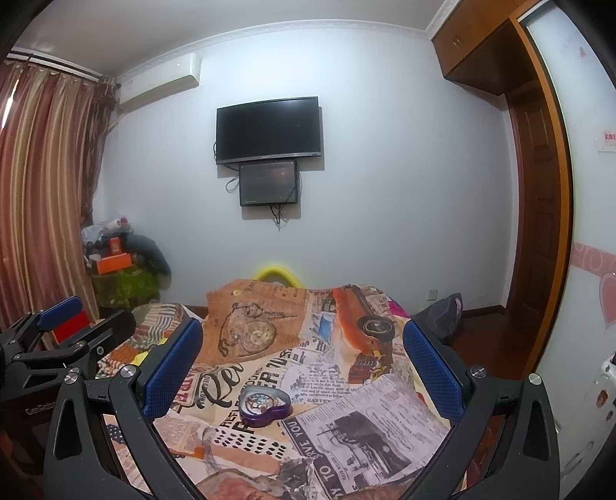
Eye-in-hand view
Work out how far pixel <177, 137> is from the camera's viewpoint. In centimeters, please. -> 155.2 cm.
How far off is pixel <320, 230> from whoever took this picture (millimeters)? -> 1635 mm.
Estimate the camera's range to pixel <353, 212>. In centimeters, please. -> 159.0 cm.
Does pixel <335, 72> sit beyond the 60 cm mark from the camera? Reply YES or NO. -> YES.
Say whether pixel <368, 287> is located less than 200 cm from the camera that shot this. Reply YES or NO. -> YES.
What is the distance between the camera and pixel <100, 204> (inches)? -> 66.4 in.
